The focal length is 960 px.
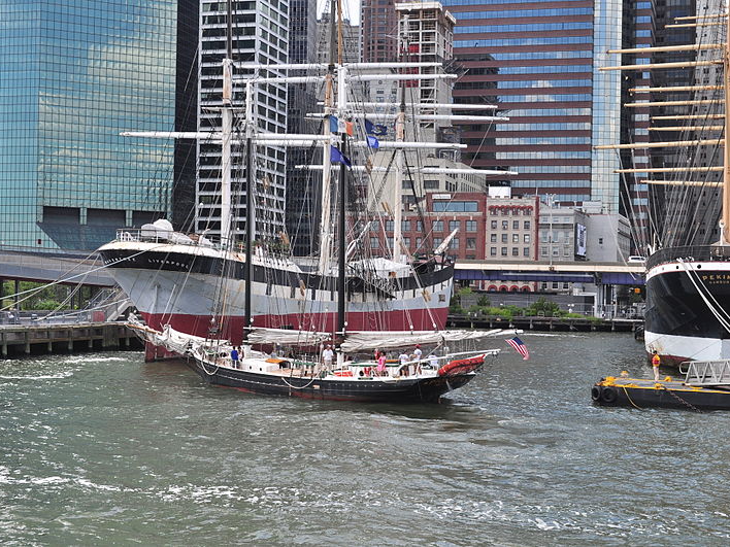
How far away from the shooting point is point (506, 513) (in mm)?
26528

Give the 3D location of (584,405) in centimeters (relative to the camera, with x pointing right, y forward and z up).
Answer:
(1039, 4583, -626)

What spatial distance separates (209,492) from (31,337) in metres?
43.5

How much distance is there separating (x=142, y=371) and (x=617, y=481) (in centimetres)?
3584

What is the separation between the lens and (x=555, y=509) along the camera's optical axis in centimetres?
2700

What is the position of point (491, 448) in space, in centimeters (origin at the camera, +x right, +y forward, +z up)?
(457, 3493, -634)

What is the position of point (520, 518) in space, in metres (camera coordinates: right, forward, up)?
(4.19, 26.06, -6.62)

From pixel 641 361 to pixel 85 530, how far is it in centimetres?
5606

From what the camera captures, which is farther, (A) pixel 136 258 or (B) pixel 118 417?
(A) pixel 136 258

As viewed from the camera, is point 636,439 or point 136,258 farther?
point 136,258

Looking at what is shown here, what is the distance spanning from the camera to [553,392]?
51.3m

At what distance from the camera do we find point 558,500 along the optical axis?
2795cm

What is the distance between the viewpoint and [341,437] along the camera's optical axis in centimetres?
3662

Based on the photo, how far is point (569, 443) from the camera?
35.9 meters

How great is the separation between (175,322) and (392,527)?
43.6 m

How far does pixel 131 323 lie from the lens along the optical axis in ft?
206

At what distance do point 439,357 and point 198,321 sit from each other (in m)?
26.7

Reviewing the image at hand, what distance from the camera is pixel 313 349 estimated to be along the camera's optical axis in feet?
171

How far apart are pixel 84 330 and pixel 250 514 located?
51082 millimetres

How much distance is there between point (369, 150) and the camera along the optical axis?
74571 millimetres

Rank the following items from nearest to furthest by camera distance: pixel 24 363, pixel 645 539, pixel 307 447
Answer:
pixel 645 539, pixel 307 447, pixel 24 363

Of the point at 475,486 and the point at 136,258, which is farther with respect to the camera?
the point at 136,258

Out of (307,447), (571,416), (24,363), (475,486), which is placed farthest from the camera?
(24,363)
